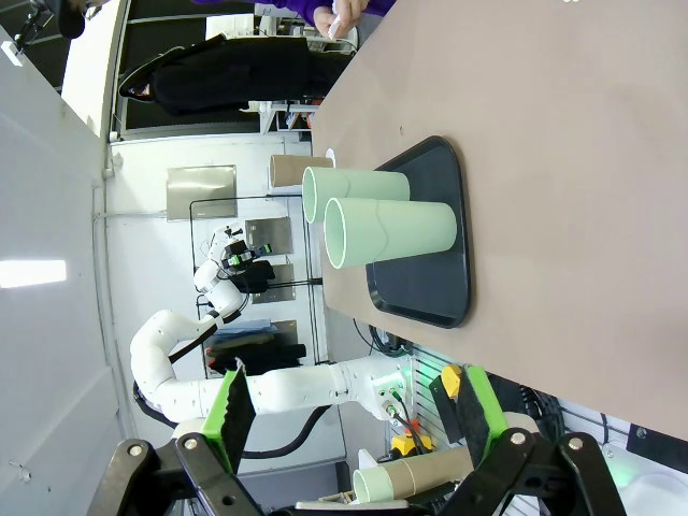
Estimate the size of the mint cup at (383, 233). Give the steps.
Physical size ≈ 17.2 cm
Edge pixels: (325, 233), (456, 233)
Size in pixels = 456 − 325 = 131 px
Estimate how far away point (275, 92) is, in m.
2.22
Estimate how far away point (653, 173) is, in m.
0.23
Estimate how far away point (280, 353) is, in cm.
409.5
